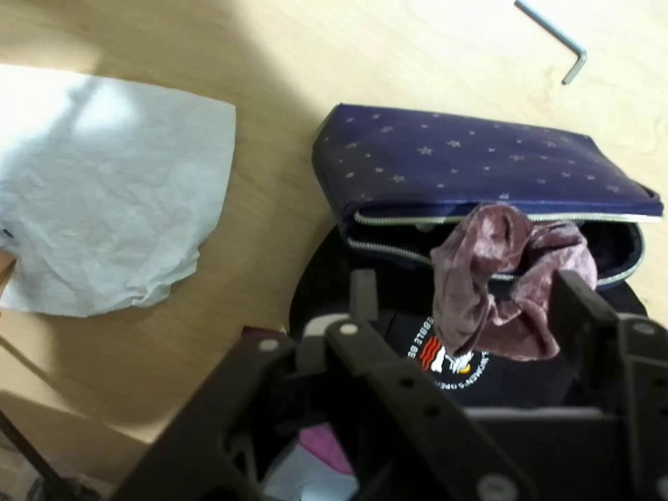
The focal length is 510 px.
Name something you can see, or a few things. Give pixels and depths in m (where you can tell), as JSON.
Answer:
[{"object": "black fabric cap", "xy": [399, 327], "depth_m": 0.341}, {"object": "hair ribbon", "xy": [531, 300]}, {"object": "purse", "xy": [475, 160], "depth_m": 0.265}]

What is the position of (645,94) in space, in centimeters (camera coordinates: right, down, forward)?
(20.3, -10.2, 31.9)

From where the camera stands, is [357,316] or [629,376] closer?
[629,376]

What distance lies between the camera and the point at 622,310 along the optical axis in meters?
0.322

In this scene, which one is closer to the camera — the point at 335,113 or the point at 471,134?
the point at 471,134

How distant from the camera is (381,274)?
0.344 m

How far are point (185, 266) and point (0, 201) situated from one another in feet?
0.427

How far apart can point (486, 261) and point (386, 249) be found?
0.047m

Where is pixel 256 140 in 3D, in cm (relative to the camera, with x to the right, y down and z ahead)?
(-5.1, -7.2, 34.2)

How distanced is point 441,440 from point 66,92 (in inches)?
13.29

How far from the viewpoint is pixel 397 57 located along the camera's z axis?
317 millimetres

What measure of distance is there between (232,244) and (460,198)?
19.3cm

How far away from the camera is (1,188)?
359mm

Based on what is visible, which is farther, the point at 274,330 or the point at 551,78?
the point at 274,330

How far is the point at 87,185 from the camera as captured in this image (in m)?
0.356

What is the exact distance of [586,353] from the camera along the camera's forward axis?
0.448 feet

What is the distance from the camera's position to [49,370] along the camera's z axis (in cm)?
42.4

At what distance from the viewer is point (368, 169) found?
257 millimetres
